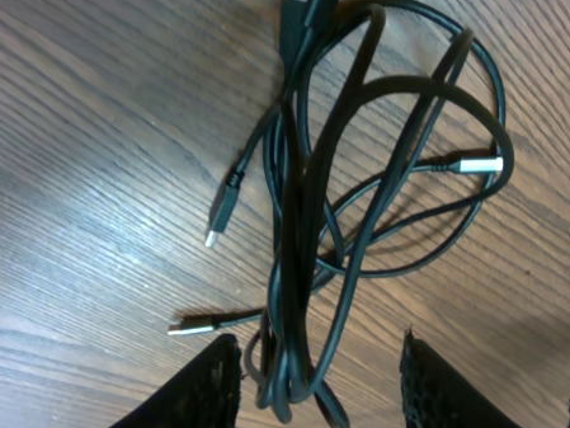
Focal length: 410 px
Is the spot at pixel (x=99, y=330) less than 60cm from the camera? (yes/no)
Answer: Yes
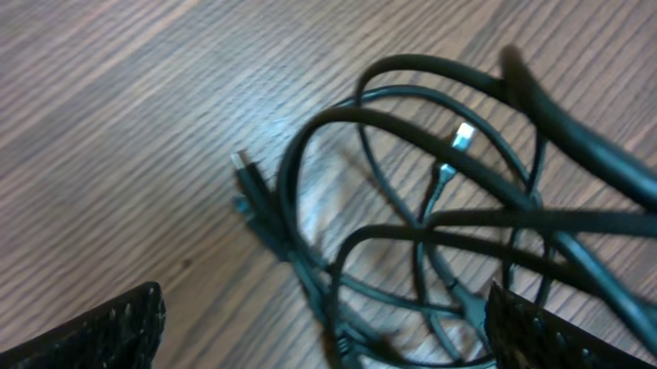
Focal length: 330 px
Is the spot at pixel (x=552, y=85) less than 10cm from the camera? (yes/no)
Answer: No
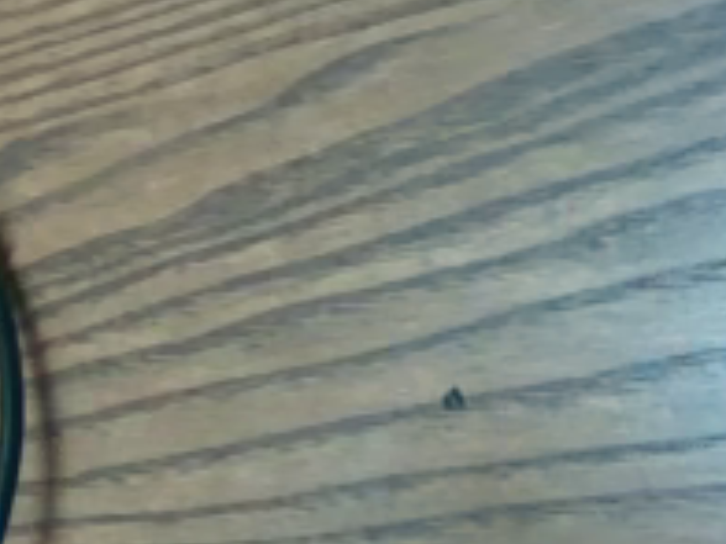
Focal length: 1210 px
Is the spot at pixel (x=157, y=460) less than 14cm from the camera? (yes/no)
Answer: No
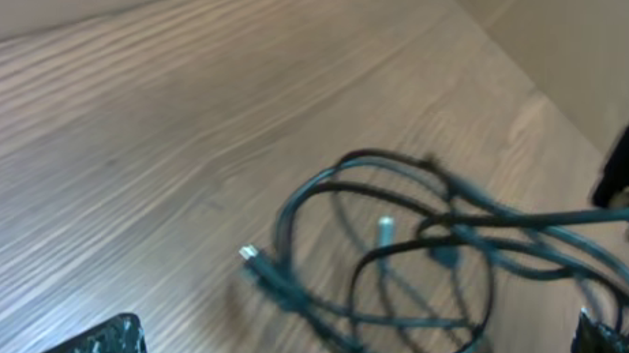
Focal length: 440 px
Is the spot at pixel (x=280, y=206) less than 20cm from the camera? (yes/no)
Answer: No
